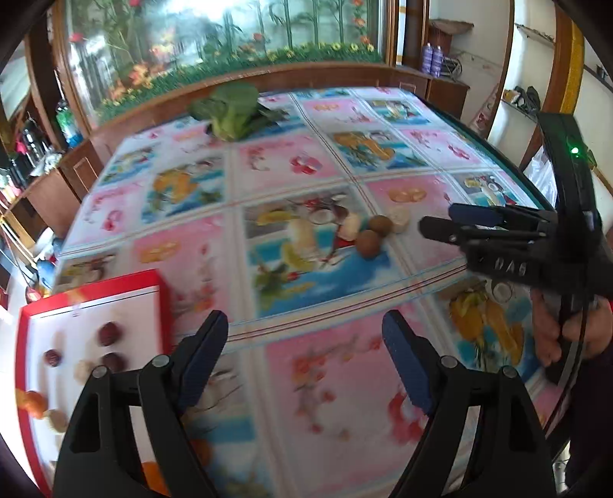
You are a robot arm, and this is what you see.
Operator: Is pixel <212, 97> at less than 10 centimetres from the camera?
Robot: No
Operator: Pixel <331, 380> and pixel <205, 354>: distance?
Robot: Around 0.098 metres.
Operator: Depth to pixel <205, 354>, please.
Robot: Roughly 0.084 metres from the viewpoint.
